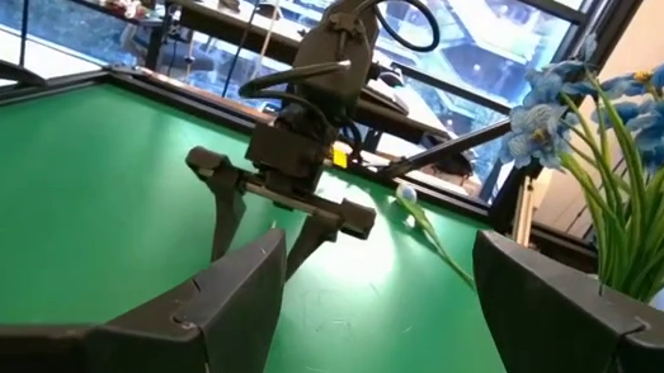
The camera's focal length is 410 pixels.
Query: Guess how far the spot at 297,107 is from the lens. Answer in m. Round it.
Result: 0.35 m
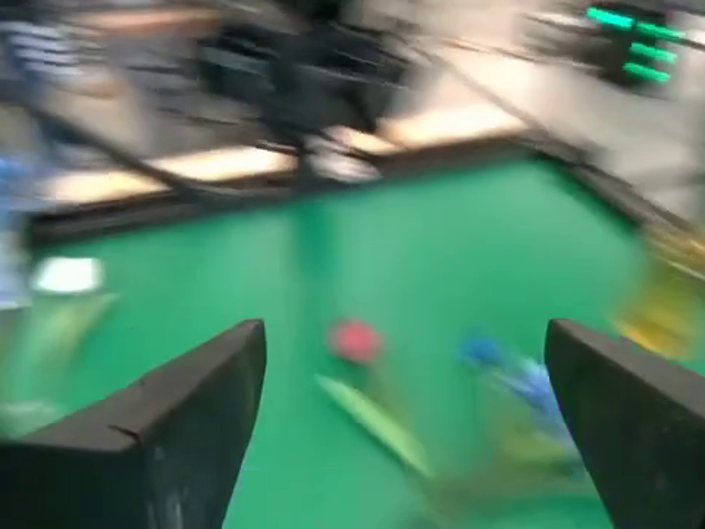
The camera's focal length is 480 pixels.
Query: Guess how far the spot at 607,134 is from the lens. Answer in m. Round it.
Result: 2.45 m
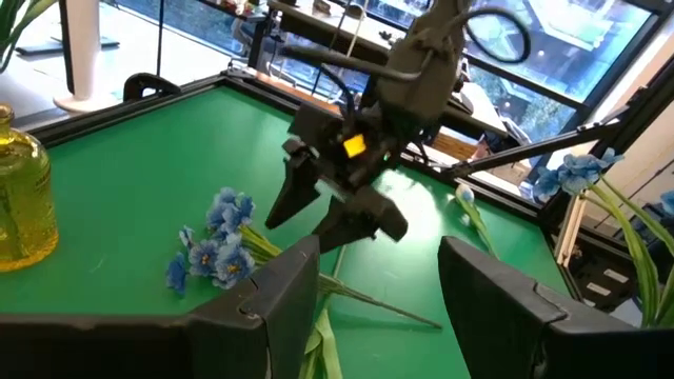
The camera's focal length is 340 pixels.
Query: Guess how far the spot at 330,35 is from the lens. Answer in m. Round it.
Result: 0.95 m
